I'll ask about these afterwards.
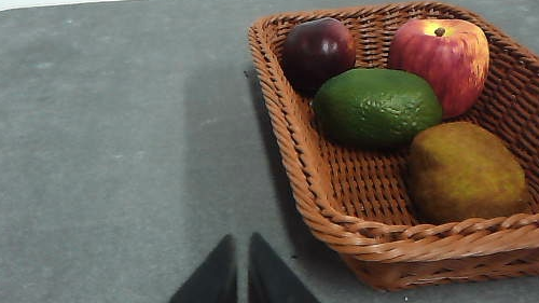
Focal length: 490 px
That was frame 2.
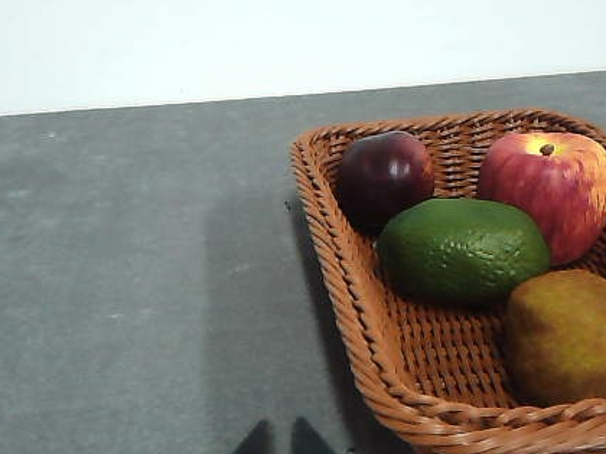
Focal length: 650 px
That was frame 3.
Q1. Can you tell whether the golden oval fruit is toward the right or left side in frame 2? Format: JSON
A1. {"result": "right"}

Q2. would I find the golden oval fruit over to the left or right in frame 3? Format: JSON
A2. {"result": "right"}

